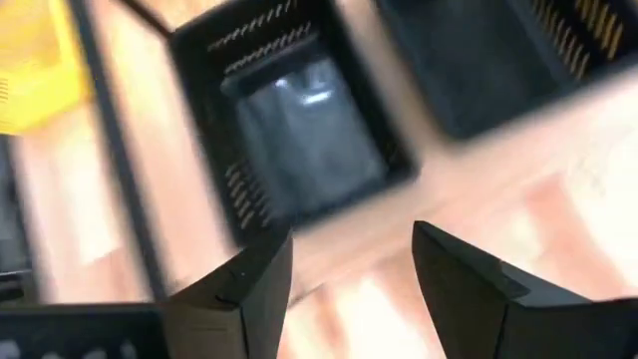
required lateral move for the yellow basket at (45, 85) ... left
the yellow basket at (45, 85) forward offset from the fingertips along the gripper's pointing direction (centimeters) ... 23.3
